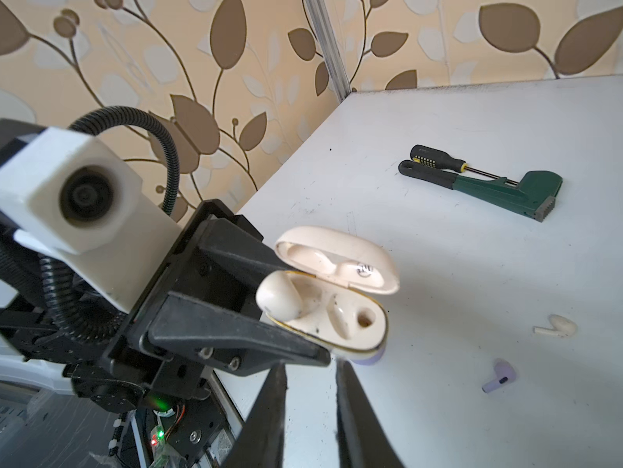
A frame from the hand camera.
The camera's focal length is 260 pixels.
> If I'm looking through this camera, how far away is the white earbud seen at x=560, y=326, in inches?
10.1 in.
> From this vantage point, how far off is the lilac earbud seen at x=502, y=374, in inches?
10.0 in.
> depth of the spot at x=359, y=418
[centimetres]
7.0 cm.
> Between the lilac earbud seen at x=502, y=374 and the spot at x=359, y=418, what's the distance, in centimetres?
26.1 cm.
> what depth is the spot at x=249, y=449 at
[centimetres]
6.1 cm.
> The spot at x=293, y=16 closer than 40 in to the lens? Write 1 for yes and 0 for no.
1
